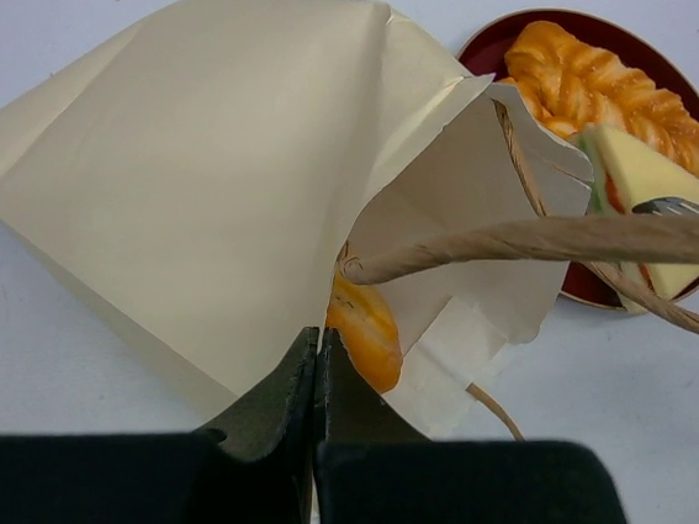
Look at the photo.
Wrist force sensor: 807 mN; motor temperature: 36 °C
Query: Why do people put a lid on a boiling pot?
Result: A lid keeps the heat in, so the water boils faster.
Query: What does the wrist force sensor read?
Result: The wrist force sensor reads 807 mN.
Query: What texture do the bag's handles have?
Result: Twisted, like rope
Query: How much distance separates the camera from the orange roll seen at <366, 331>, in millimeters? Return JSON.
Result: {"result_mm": 292}
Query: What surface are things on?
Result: They are on a plain white surface.
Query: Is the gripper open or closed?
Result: The gripper is closed, with its fingertips together.
